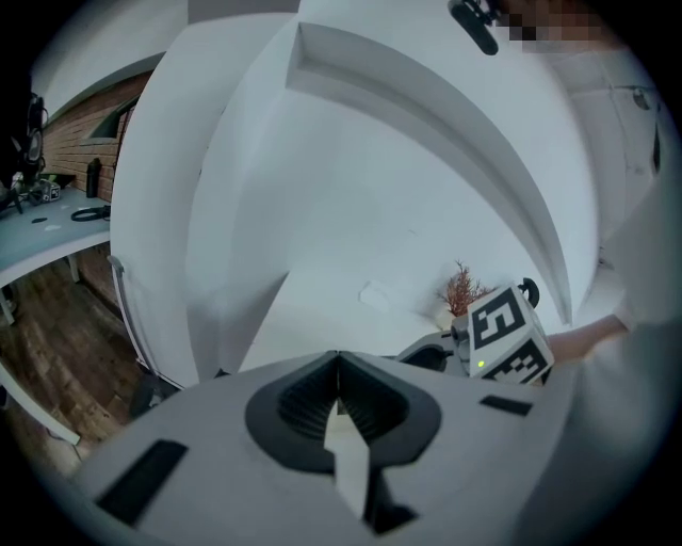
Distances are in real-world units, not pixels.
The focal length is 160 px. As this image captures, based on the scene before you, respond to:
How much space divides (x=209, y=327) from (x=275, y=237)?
0.422 metres

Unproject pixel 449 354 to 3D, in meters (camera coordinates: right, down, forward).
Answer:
(0.133, 0.101, 0.164)

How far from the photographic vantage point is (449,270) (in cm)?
59.9

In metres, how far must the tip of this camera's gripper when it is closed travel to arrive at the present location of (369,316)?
0.378

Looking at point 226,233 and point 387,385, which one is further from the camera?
point 226,233

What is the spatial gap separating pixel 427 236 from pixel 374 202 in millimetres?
236

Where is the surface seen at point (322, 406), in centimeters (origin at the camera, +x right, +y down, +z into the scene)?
(-1.2, 8.4, 8.3)

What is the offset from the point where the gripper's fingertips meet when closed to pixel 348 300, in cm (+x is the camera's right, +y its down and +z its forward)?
(1.8, 3.6, 40.6)

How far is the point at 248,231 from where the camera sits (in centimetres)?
46.9

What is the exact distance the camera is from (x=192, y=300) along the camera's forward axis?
0.353 metres

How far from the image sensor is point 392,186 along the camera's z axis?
1.531 feet

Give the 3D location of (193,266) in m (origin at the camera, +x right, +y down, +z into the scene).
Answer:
(-0.378, -0.017, 0.328)

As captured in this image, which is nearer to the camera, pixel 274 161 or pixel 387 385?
pixel 387 385

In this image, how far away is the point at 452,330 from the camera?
0.545 ft

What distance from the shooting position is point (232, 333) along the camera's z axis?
59.3 centimetres

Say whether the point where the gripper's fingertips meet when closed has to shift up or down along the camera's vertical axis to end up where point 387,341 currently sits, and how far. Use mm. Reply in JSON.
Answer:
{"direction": "down", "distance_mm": 122}

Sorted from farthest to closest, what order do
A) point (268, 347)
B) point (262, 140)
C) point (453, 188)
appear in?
point (453, 188) > point (262, 140) > point (268, 347)

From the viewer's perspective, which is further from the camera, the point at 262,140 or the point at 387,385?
the point at 262,140

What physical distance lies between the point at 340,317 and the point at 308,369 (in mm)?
329

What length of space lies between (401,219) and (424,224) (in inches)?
3.78

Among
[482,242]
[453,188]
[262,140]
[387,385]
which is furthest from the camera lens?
[482,242]

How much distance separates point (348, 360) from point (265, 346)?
7.51 inches

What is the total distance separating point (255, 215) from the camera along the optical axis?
45.5cm

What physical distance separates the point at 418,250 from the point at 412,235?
61mm

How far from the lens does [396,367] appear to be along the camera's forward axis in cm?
7.9

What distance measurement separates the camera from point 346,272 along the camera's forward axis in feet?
1.810

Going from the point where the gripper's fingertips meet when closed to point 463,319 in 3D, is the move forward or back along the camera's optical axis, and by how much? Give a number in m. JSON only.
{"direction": "forward", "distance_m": 0.048}
